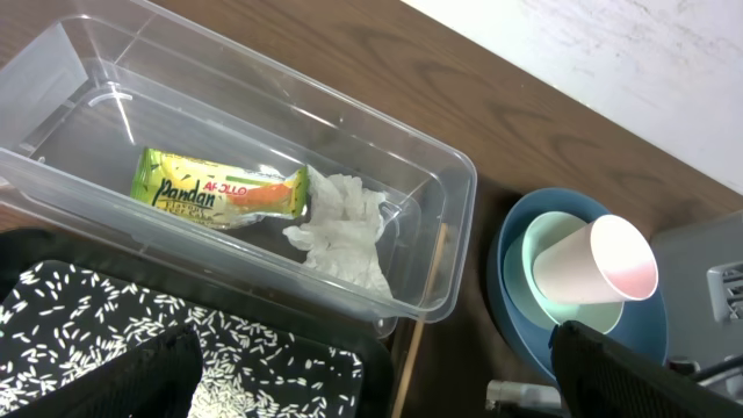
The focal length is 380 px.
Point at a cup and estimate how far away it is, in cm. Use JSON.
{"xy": [597, 268], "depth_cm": 30.6}
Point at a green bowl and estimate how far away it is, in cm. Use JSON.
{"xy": [553, 225], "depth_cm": 36.9}
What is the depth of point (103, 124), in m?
0.30
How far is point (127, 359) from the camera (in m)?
0.07
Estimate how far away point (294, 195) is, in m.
0.30
